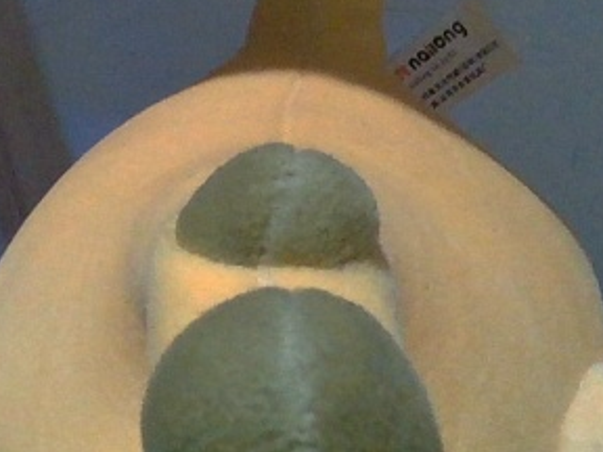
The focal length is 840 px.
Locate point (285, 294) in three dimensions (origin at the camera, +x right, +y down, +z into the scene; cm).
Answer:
(-0.1, 0.6, 7.1)

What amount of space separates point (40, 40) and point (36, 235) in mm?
291

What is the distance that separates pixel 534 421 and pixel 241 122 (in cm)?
6.4

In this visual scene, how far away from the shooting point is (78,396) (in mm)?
114

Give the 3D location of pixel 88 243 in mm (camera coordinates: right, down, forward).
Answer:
(-33, 3, 126)

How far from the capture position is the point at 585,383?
13.1 centimetres

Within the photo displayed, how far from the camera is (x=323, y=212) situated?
3.04 inches

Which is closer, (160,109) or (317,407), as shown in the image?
(317,407)

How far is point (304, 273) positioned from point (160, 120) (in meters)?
0.08

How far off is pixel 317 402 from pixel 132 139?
0.09 meters

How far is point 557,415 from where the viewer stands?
0.414ft

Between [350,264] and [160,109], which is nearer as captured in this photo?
[350,264]

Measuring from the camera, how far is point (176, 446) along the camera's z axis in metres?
0.07

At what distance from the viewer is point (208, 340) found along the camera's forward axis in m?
0.07

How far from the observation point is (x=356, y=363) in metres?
0.07

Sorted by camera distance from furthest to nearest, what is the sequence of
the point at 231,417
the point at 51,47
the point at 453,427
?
the point at 51,47
the point at 453,427
the point at 231,417

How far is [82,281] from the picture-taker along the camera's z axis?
0.400ft

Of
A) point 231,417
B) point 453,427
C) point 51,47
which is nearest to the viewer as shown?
point 231,417

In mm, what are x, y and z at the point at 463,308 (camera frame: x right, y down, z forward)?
(23, 12, 122)

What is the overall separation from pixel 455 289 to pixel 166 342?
58mm

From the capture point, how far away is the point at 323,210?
7.7 cm

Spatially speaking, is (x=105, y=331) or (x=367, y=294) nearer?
(x=367, y=294)
